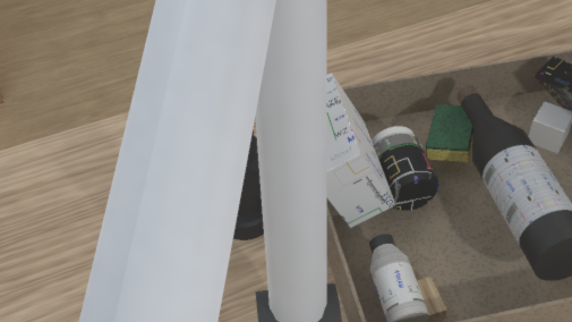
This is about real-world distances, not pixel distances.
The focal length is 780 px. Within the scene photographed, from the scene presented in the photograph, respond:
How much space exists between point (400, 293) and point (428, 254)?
12.4 cm

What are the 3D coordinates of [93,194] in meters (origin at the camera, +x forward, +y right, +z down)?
(1.080, -0.266, 0.046)

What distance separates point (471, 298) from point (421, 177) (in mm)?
163

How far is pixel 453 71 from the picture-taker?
44.39 inches

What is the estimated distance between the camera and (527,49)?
1.273 metres

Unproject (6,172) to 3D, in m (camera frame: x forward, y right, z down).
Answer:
(1.111, -0.397, 0.017)

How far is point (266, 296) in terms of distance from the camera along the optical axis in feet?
2.588

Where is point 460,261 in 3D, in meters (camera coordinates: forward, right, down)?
(0.987, 0.221, 0.127)

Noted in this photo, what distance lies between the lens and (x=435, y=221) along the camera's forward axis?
1.031 metres

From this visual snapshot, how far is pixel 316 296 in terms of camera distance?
744mm

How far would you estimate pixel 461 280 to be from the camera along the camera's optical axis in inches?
38.10

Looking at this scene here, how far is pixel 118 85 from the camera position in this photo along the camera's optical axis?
100.22 inches

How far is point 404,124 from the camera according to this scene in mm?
1157

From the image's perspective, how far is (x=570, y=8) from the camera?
134.5 cm
